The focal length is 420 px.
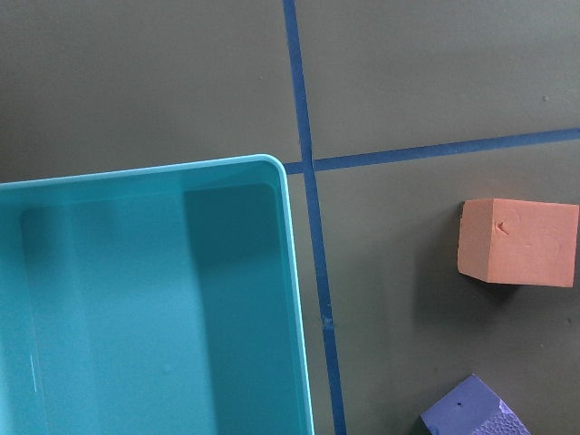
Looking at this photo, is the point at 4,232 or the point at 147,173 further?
the point at 4,232

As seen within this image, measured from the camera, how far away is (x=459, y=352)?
36.8cm

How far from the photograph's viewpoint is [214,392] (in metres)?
0.368

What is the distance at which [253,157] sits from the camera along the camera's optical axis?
258mm

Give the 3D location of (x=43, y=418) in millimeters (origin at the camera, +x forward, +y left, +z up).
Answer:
(367, 216, -174)

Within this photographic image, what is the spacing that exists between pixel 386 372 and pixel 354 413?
4.6 centimetres

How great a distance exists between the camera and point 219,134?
1.188 ft

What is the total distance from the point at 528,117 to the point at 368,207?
15.7cm

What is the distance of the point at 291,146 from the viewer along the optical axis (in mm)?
362

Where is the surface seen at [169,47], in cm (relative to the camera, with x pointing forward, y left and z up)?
(36.0, 10.3, 14.7)

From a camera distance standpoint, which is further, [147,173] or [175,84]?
[175,84]

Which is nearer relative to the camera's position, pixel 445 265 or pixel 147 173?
pixel 147 173

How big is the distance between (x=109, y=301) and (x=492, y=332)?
334 mm

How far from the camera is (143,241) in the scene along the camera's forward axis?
1.192ft

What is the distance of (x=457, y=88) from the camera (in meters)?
0.361

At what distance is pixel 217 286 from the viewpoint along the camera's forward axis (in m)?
0.365

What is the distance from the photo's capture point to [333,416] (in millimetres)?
370

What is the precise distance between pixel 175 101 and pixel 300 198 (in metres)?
0.136

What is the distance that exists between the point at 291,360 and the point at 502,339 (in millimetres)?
185

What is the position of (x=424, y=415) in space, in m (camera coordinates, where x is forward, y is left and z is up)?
(0.366, -0.117, -0.170)

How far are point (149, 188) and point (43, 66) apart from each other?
0.150 metres
